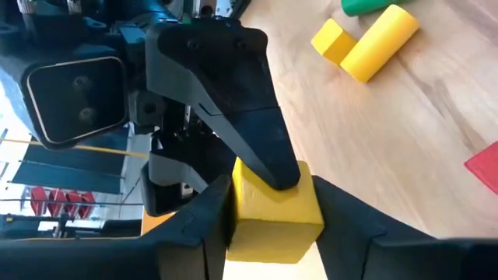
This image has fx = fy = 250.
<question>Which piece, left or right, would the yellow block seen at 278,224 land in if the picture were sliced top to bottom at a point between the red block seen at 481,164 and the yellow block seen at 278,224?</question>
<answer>Left</answer>
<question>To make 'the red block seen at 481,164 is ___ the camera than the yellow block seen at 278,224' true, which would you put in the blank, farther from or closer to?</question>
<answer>Farther from</answer>
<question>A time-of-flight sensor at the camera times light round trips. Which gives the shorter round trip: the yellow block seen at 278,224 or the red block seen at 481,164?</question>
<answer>The yellow block</answer>
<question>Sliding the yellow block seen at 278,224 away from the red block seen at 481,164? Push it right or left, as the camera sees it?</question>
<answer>Left</answer>
